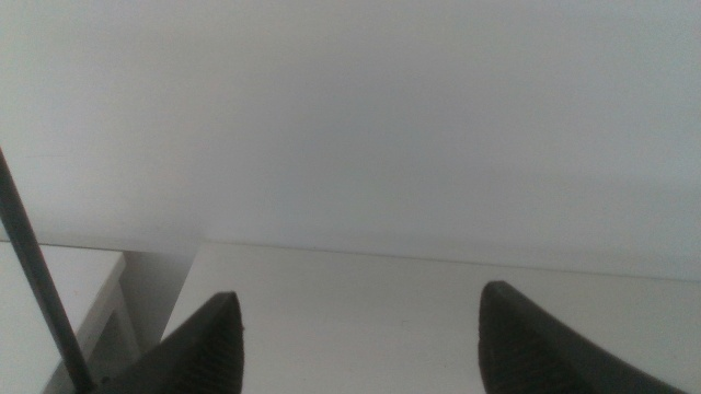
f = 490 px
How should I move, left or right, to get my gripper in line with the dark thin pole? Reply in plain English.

Left, no doubt.

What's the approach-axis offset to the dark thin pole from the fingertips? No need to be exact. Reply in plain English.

About 28 centimeters along the axis.

